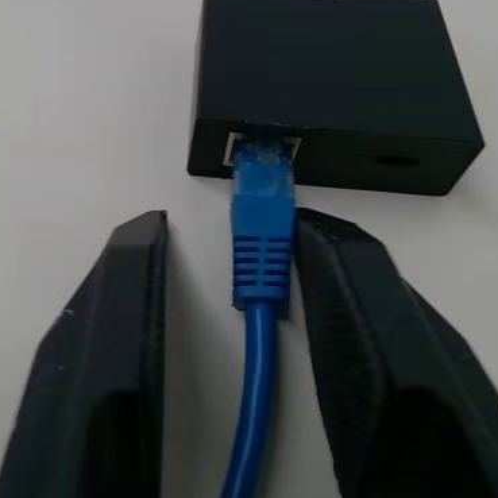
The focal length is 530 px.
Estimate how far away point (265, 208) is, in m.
0.09
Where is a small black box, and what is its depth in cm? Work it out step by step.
Pixel: (300, 50)
Edge pixels: (198, 76), (468, 99)
Span in the image = √((468 - 198)² + (99 - 76)²) = 271 px
Actual span ≈ 5.2 cm
Depth = focal length × actual span / span in the image = 530 × 5.2 / 271 = 10.2 cm
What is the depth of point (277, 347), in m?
0.09
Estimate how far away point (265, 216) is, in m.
0.09
